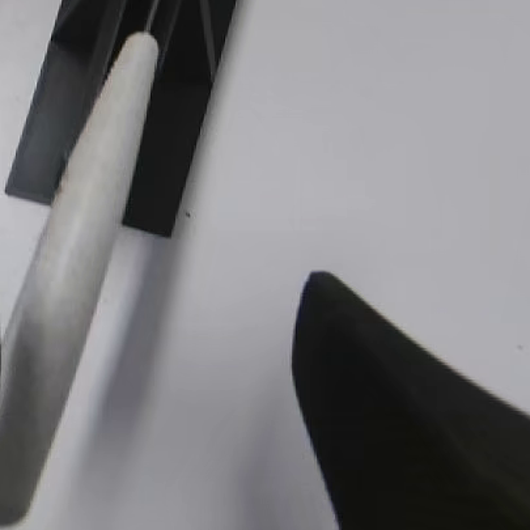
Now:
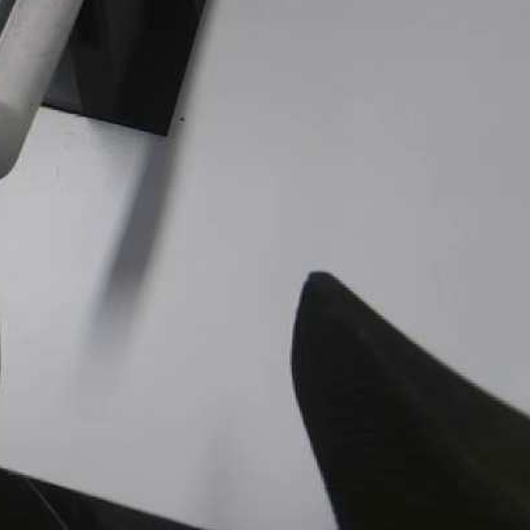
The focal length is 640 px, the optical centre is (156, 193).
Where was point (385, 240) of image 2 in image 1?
hidden
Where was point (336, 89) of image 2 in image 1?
[368, 174]
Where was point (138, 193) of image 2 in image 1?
[136, 309]
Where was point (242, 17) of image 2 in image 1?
[262, 75]
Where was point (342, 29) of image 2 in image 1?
[379, 93]
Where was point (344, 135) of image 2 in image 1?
[374, 233]
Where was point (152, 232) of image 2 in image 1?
[153, 357]
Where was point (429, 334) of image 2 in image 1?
hidden
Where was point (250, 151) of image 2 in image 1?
[266, 254]
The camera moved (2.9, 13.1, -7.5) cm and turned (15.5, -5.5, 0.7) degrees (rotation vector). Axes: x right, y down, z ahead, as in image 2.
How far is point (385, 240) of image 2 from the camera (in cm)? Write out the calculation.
Same point in image 1: hidden, so can't triangulate
Depth by eye ≈ 33.8 cm
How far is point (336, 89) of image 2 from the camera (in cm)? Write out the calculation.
Same point in image 1: (368, 174)
Lens distortion: small
With the camera's turn undone = (368, 174) rotated by (-15.5, 5.5, -0.7) degrees = (447, 350)
Parallax in y = 350 − 89 = 261 px
Pixels from centre = 350 − 193 = 157 px
Depth = (focal length × move down − pixels from centre × move ahead) ÷ parallax = (640 × 13.1 − 157 × (-7.5)) ÷ 261 = (8384 − (-1177.5)) ÷ 261 = 9561.5 ÷ 261 = 36.6 cm
